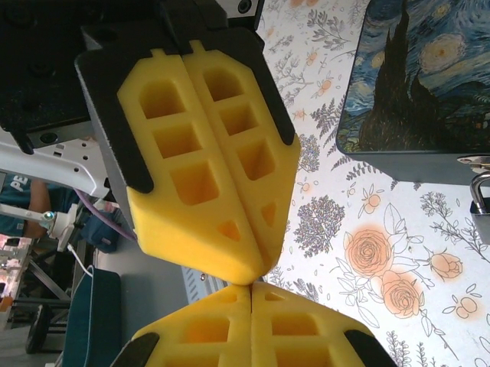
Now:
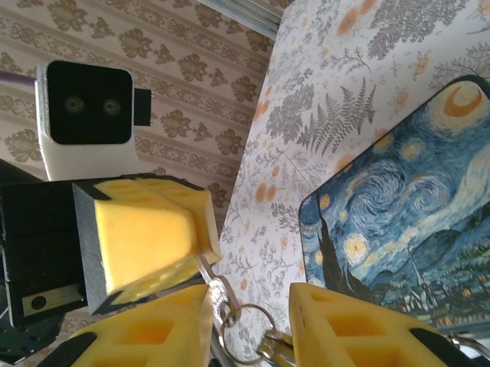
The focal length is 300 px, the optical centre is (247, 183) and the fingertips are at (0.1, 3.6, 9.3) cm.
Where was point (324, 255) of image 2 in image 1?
[387, 58]
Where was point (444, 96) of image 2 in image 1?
out of view
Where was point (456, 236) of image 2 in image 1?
out of view
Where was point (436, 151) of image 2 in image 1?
out of view
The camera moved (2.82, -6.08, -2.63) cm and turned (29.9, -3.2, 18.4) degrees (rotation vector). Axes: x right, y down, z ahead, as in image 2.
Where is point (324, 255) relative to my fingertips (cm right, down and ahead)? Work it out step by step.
Match in image 1: (387, 58)
Lens distortion: small
Corrected for the turn = (387, 58) rotated by (-29.9, 3.2, -18.4) degrees = (373, 181)
Parallax in y = 181 - 255 = -74 px
Pixels from centre = 181 - 183 = -2 px
Depth = (focal length × move down - pixels from centre × move ahead) / parallax = (300 × (-6.08) - (-2) × (-2.63)) / (-74) = (-1824 - 5.26) / (-74) = -1829.26 / (-74) = 24.7 cm
Right of the camera = (x - centre x) × depth / focal length = (324 - 247) × 24.7 / 300 = 6.3 cm
Down from the camera = (y - centre y) × depth / focal length = (255 - 183) × 24.7 / 300 = 5.9 cm
From the fingertips = (right, down, depth) - fingertips = (6.3, 5.9, 24.7) - (0.1, 3.6, 9.3) = (6.2, 2.3, 15.4) cm
If I closed now, would that point be between the fingertips? no
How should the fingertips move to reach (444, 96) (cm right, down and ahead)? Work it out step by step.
Match in image 1: out of view, so can't triangulate
Depth by eye ≈ 17.9 cm
Right of the camera = (x - centre x) × depth / focal length = (444 - 247) × 17.9 / 300 = 11.8 cm
Down from the camera = (y - centre y) × depth / focal length = (96 - 183) × 17.9 / 300 = -5.2 cm
From the fingertips = (right, down, depth) - fingertips = (11.8, -5.2, 17.9) - (0.1, 3.6, 9.3) = (11.7, -8.8, 8.6) cm
If I closed now, would that point be between the fingertips? no
